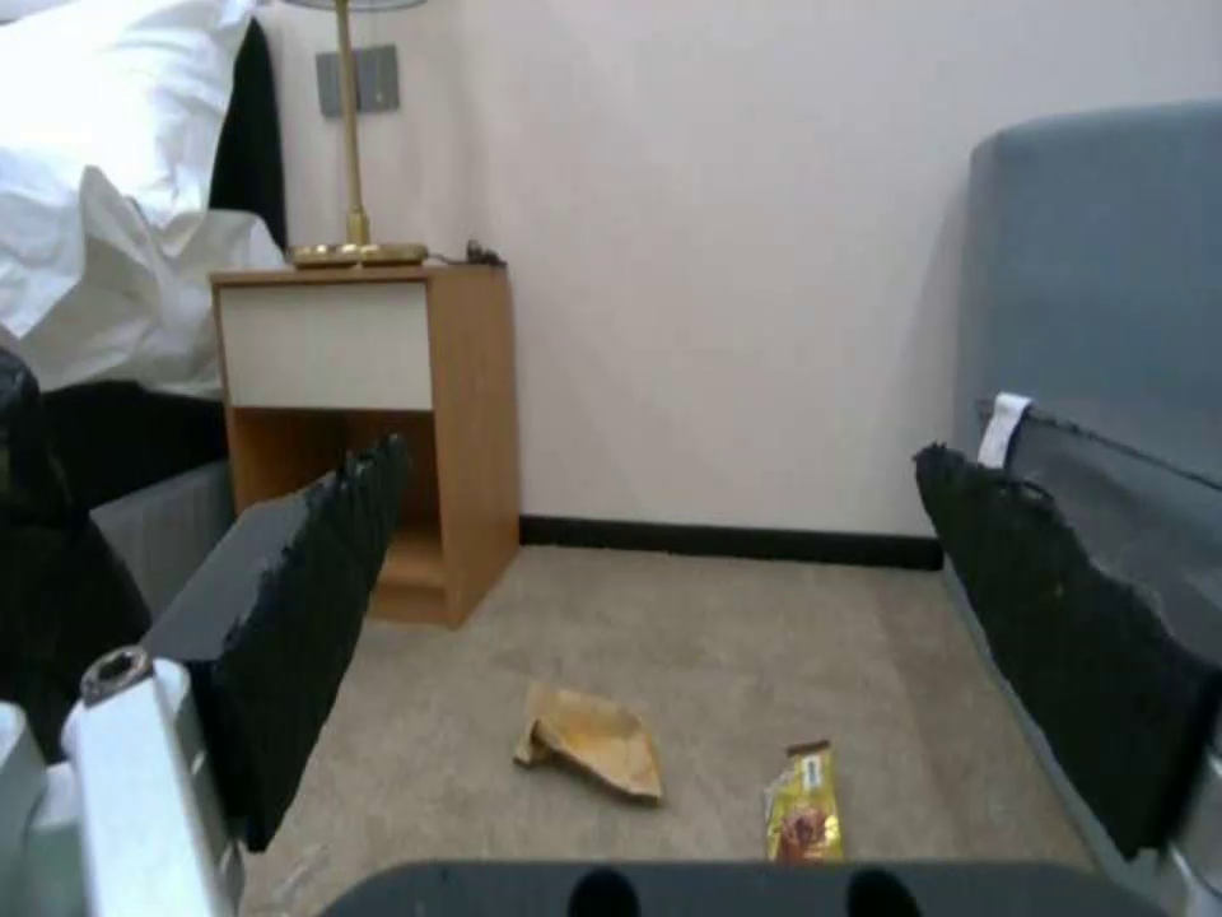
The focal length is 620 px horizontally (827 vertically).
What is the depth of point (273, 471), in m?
1.117
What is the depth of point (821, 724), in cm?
80.0
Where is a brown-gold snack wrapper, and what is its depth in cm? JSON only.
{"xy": [800, 800], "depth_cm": 66.6}
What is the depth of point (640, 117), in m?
1.149
